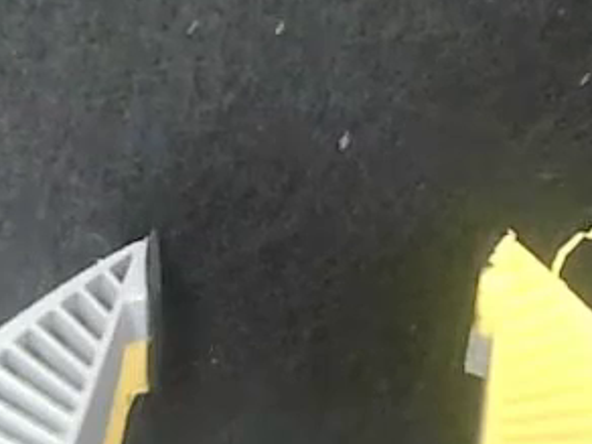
Operator: Looking at this photo, what's the depth of pixel (341, 98)?
Robot: ~4.8 inches.
Operator: Find the distance between pixel (497, 382) and the camera.
Robot: ~3.8 inches.
Operator: In terms of depth, which comes first from the camera: pixel (477, 51) or pixel (47, 402)?
Robot: Pixel (47, 402).
